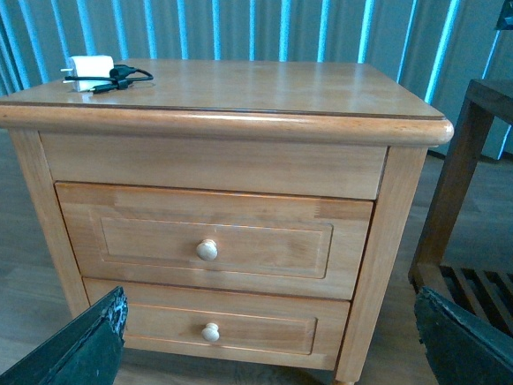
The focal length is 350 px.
Q: Ignoring left-right and up-down, how far ahead of the fingers along the approach axis is the drawer at (276,245)? In centimetres, please. Return JSON.
A: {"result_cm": 27.2}
Q: Estimate the left/right move needed to align the gripper with the wooden nightstand at (236,192). In centimetres, please. Return JSON. Count left as positive.
A: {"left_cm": 0.8}
Q: How far does the hand need to go straight ahead to be even with the wooden nightstand at (236,192)? In centimetres, please. Return JSON.
A: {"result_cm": 27.7}
Q: What's the along-axis gap between the gripper tips and the round knob at (206,251)? In centimetres, please. Return JSON.
A: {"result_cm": 26.6}
Q: am i left of the drawer at (276,245)
Return JSON.
A: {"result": true}
